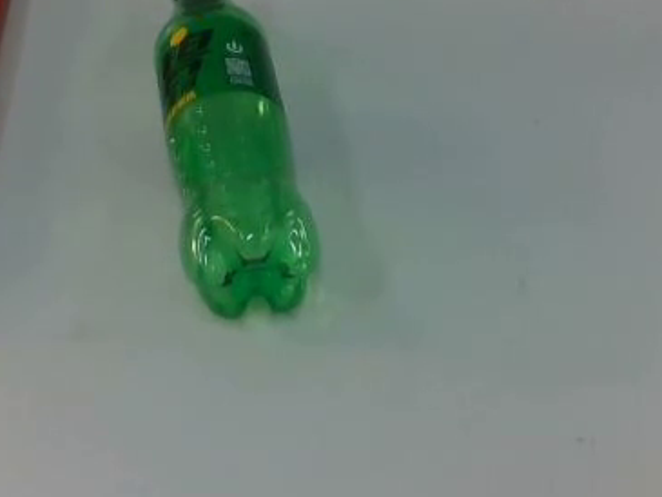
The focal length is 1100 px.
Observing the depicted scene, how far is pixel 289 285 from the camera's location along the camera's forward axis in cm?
49.1

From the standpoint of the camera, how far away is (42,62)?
63.2 cm

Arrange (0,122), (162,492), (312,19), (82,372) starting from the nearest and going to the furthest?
1. (162,492)
2. (82,372)
3. (0,122)
4. (312,19)

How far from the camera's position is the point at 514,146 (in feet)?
1.912

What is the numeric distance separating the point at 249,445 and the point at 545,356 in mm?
136

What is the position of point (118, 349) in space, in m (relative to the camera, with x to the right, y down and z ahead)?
(-0.096, 0.045, 0.493)

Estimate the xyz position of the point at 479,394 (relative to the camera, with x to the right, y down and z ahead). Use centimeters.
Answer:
(6.4, 6.3, 47.6)

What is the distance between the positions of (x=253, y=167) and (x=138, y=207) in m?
0.079

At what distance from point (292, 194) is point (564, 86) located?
0.191 metres

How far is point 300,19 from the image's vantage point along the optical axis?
66.0cm

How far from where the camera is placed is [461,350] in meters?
0.492

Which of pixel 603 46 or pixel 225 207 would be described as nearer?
pixel 225 207

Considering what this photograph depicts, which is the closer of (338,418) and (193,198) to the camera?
(338,418)

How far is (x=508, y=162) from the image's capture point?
1.885 ft

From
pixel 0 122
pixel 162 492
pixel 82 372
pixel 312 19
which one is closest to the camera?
pixel 162 492

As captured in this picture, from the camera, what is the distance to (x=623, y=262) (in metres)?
0.528

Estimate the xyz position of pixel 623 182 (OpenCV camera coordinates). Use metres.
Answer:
(0.144, -0.032, 0.564)

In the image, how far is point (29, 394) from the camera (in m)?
0.476

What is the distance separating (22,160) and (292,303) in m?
0.179

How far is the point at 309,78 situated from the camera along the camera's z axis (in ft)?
2.042

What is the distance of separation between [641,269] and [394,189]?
4.89 inches

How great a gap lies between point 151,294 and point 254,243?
69 millimetres

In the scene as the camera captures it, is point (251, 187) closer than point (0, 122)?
Yes
